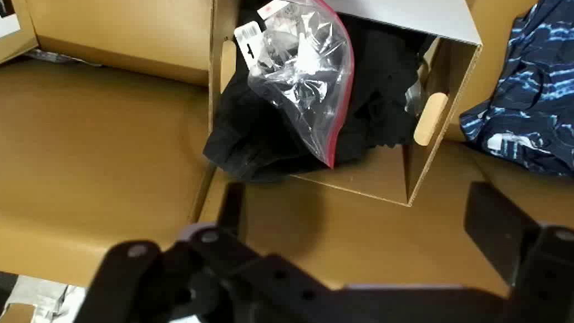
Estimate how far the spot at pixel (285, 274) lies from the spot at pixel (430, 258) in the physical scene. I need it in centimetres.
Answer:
66.4 cm
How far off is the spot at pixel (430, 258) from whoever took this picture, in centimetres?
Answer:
69.3 cm
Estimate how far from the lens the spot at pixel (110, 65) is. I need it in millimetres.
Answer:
954 mm
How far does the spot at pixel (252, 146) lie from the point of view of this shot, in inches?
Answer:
28.9 in
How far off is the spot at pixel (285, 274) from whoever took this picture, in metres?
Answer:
0.092 m
